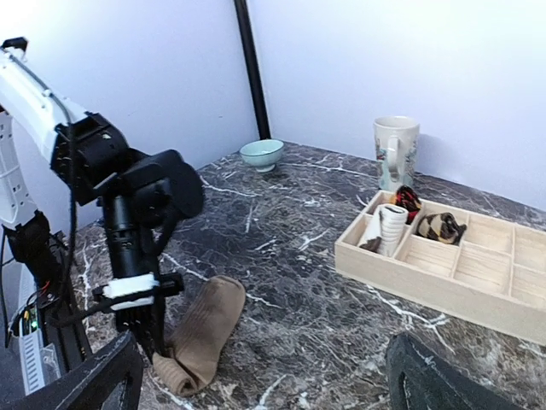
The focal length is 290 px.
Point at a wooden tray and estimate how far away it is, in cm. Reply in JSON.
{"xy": [486, 281], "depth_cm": 30.0}
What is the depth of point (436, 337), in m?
0.269
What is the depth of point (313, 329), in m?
0.321
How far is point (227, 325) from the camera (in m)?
0.343
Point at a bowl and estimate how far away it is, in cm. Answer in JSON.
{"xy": [262, 160], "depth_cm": 68.7}
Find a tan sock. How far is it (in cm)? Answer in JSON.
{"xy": [198, 339], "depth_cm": 32.6}
